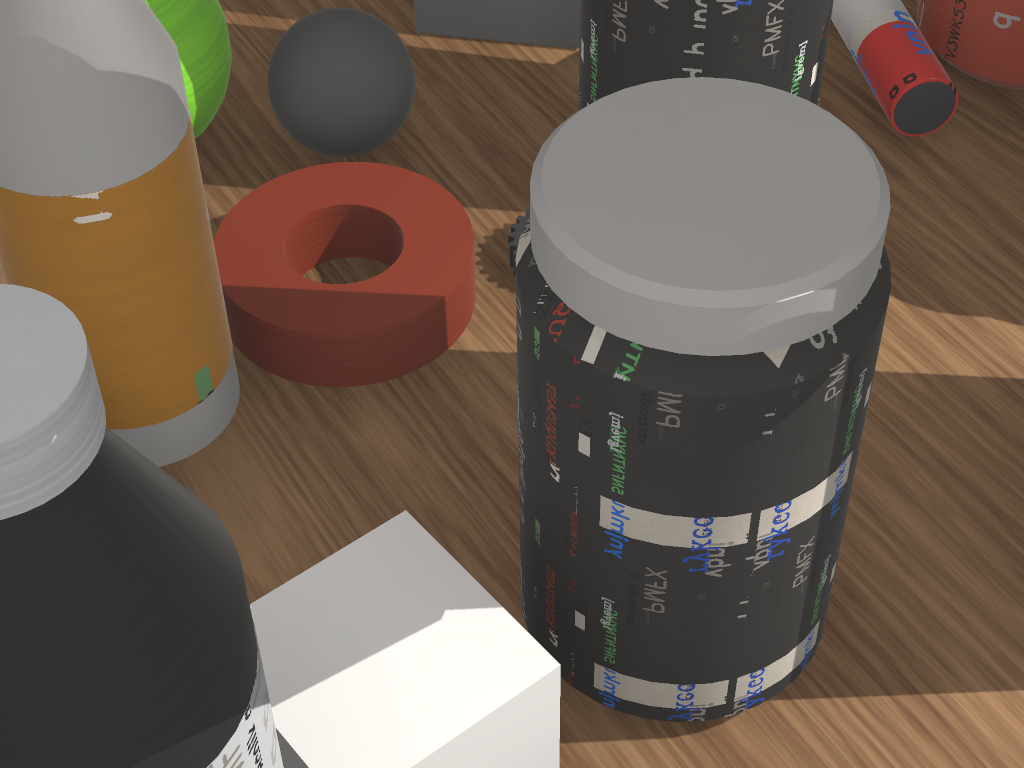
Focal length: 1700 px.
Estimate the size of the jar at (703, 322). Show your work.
Real size ≈ 13.4 cm
Endpoints: (703, 77), (703, 720)
Size in the image = 720 - 77 = 643 px
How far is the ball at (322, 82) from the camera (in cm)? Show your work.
Real size ≈ 4.2 cm
Endpoints: (267, 82), (414, 82)
Size in the image = 414 - 267 = 147 px
Depth = focal length * real size / size in the image = 1700 * 4.2 / 147 = 48.6 cm
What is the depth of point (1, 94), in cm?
34.5
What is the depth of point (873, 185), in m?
0.296
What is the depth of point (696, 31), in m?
0.435
